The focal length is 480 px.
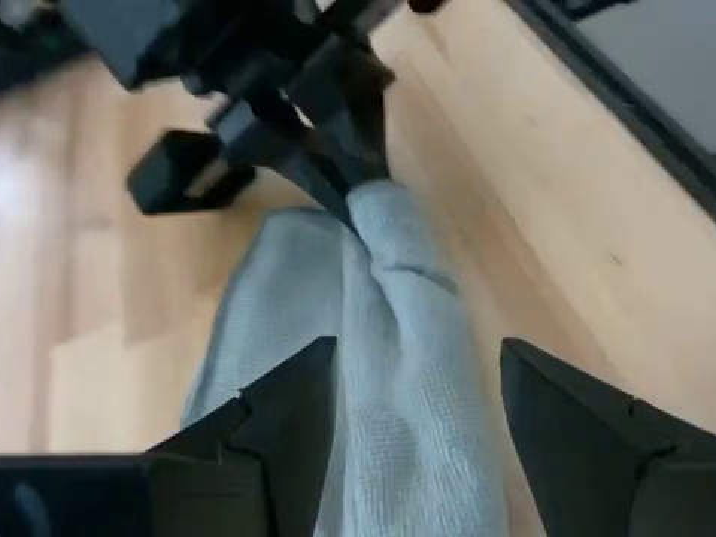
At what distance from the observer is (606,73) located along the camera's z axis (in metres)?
0.243

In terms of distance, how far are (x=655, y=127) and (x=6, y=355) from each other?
0.354 meters

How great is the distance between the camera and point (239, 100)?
21.4cm

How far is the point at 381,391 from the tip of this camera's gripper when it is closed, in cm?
8.3

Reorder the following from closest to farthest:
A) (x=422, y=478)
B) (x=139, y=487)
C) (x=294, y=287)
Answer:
(x=139, y=487) → (x=422, y=478) → (x=294, y=287)

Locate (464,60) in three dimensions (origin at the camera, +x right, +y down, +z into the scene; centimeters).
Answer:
(6.2, -12.1, 27.8)

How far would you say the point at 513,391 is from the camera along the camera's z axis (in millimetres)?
95

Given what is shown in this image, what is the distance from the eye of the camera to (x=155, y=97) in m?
0.347

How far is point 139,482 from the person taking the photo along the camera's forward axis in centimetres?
3.5

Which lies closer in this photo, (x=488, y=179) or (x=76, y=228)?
(x=488, y=179)

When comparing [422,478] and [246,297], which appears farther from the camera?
[246,297]

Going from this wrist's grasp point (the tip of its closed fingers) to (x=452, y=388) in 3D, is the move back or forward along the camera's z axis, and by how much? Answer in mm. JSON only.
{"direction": "forward", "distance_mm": 69}

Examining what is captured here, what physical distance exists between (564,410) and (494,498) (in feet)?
0.343

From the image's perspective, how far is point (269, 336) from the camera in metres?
0.216

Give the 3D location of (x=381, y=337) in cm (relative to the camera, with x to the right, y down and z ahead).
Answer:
(1.0, 2.9, 19.8)

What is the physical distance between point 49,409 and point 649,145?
31.5 cm

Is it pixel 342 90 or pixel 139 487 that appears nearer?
pixel 139 487

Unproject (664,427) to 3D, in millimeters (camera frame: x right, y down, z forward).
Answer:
(41, 21, 63)

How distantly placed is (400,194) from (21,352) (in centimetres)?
22.2

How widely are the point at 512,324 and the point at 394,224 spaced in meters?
0.065

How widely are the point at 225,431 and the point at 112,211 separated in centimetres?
27.8

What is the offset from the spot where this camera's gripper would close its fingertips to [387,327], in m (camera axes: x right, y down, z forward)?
(-0.002, 0.004, 0.091)

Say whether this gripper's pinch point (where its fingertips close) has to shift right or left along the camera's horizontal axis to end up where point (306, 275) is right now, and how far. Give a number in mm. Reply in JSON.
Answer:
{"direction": "left", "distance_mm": 38}

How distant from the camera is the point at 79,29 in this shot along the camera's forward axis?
16.9 cm

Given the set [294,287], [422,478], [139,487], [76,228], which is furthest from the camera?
[76,228]

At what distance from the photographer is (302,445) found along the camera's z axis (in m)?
0.075

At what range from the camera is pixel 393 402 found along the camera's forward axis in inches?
7.25
